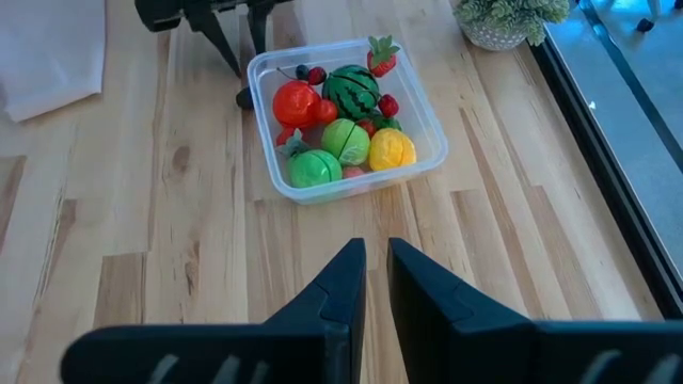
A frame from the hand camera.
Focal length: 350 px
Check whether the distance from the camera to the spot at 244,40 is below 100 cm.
yes
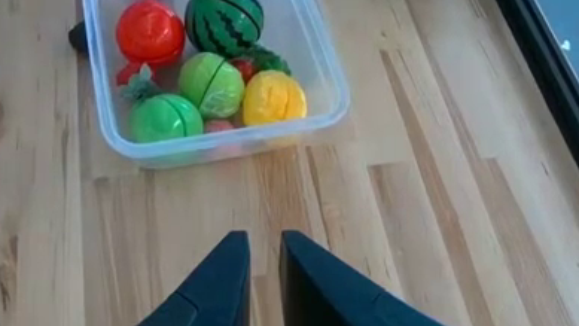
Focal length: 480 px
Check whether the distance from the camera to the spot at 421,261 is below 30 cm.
no
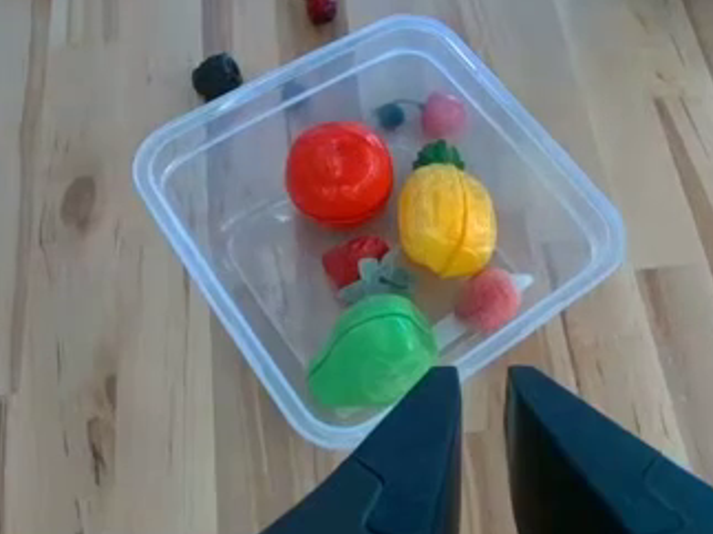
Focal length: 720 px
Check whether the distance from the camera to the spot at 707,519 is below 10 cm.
yes
